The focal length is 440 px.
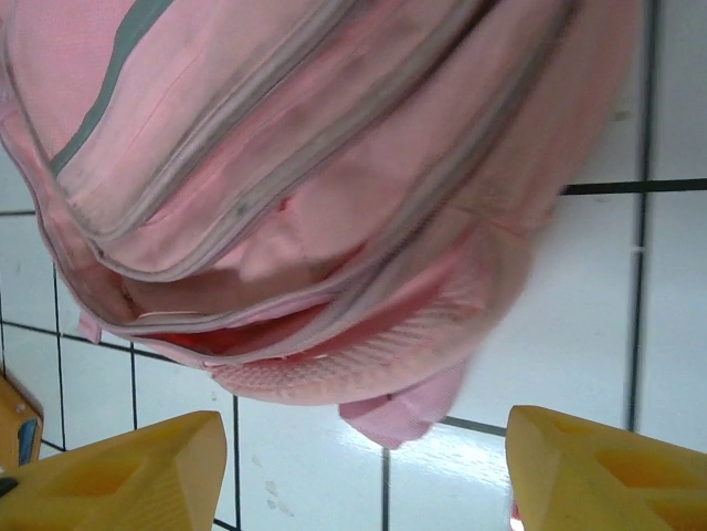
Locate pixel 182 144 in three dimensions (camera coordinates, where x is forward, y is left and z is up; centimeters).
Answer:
(16.9, 6.6, 4.9)

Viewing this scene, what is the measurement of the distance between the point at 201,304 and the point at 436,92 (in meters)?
0.13

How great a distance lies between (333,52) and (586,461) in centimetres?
13.1

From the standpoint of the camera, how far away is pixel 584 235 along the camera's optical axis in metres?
0.16

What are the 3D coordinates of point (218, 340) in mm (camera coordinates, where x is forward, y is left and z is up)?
(177, 55, -28)

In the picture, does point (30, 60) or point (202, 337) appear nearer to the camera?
point (202, 337)

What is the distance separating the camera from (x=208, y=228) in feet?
0.58

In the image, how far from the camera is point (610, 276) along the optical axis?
158 millimetres

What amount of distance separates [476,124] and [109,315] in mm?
184

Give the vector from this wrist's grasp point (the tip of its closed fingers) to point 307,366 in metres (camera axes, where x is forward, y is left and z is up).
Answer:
(0.062, 0.018, 0.000)

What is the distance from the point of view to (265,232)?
0.576 feet

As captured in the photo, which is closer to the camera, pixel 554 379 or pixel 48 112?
pixel 554 379

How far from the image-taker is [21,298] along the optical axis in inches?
15.04

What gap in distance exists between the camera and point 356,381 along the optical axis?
14.6 centimetres

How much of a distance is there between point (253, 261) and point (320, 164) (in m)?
0.05

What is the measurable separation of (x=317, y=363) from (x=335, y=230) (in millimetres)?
47

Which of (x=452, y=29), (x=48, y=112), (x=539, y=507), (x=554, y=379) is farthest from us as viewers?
(x=48, y=112)

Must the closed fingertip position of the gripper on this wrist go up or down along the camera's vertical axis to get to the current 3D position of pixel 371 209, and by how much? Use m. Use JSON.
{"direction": "up", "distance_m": 0.055}

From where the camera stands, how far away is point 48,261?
355 millimetres

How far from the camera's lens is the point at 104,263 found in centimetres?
22.4

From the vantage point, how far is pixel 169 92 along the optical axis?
0.548 ft

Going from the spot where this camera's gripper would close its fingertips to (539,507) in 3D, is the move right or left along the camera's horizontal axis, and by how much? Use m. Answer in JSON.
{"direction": "right", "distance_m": 0.031}

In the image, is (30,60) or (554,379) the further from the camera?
(30,60)

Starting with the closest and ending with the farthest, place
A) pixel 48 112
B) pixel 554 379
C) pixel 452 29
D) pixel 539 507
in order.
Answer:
pixel 539 507, pixel 452 29, pixel 554 379, pixel 48 112

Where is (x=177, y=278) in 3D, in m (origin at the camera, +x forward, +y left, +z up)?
(0.198, 0.080, -0.004)

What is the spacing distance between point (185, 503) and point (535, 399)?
144mm

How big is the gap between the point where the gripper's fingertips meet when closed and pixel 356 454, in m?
0.14
